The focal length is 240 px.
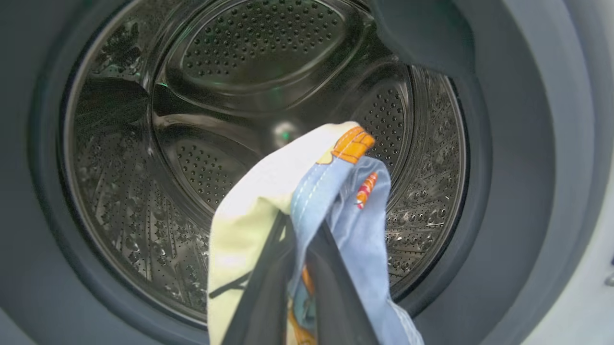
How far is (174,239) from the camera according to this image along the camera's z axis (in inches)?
16.68

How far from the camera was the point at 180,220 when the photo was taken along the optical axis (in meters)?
0.465

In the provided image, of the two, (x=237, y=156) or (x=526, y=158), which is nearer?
(x=526, y=158)

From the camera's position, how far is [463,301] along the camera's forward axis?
163 millimetres

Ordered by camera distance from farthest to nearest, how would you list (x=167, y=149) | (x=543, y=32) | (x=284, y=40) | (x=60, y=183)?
(x=167, y=149), (x=284, y=40), (x=60, y=183), (x=543, y=32)

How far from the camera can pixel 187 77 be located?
42.2cm

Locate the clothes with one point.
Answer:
(336, 201)

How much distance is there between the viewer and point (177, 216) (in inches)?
18.27

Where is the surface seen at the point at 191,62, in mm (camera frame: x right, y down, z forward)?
(-201, -186, 413)

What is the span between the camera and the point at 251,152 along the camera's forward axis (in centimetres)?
48.0

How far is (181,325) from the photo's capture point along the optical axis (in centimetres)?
22.6

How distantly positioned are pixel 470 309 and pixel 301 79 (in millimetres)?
389

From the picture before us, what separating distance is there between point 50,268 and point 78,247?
0.101ft

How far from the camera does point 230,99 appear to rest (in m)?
0.439

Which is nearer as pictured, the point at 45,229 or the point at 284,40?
the point at 45,229

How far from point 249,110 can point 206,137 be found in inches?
4.26

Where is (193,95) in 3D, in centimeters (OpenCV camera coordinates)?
(-20.7, -13.3, 43.4)

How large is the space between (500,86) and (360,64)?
0.344 m
